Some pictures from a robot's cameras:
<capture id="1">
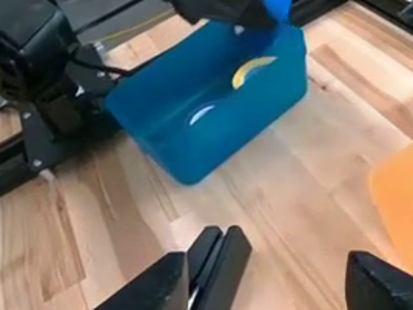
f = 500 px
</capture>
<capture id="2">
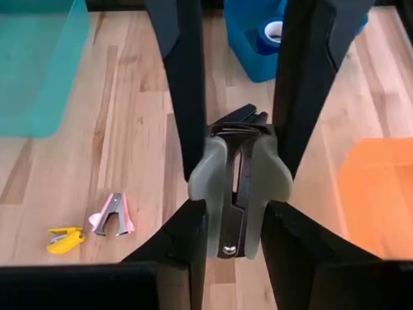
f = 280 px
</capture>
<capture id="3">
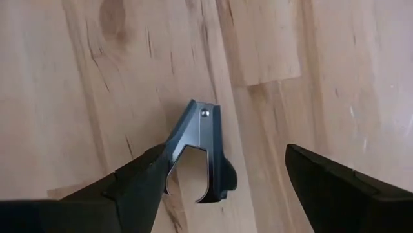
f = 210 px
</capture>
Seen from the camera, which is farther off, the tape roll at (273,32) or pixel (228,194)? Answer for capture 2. tape roll at (273,32)
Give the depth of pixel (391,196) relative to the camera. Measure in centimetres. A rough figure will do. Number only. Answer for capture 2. 36
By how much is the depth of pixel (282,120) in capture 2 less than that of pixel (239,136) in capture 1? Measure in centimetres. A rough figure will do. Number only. 41
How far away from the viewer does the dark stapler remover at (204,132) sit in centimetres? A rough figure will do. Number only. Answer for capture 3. 12
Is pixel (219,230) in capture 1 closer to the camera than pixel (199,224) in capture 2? no
